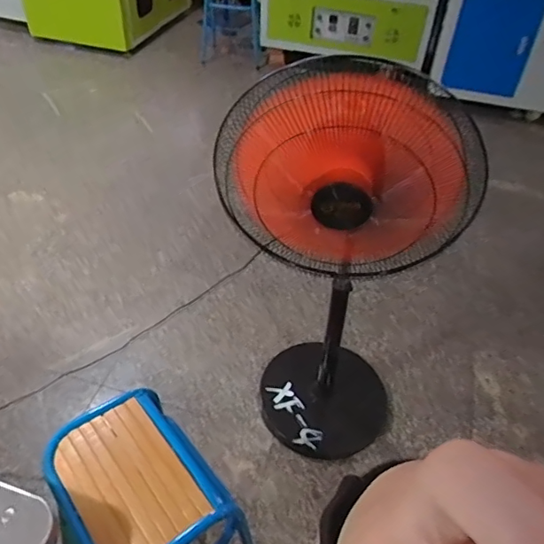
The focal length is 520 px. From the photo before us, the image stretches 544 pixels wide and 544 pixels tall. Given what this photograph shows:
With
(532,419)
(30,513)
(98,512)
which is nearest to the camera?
(30,513)

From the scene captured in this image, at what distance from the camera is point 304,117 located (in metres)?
0.911

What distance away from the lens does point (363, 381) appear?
1.823 m

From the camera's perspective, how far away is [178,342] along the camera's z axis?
6.103 feet

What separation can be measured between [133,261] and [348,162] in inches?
56.20

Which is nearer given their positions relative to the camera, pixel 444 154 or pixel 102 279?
pixel 444 154

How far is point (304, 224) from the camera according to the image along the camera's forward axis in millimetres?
1012

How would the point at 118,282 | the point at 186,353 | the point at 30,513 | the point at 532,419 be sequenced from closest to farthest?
the point at 30,513 < the point at 532,419 < the point at 186,353 < the point at 118,282

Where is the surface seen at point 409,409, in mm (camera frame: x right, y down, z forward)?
(448, 448, 1698)

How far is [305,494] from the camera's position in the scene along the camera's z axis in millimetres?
1443

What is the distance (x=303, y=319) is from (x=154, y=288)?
604mm

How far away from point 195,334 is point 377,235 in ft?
3.614

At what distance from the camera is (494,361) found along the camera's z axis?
68.80 inches

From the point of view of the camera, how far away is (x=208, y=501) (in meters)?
0.898

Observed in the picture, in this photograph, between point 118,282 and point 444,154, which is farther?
point 118,282

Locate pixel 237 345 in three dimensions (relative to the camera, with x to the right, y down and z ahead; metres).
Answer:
(-0.125, 0.271, 1.912)

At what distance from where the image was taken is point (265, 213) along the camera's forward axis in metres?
1.044

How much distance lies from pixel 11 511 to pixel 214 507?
31.5 cm

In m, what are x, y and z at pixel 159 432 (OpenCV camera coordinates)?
(-0.214, 0.307, 0.998)

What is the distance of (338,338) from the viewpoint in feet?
5.807

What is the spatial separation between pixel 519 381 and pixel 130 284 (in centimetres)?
146.3

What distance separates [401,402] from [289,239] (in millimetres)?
912
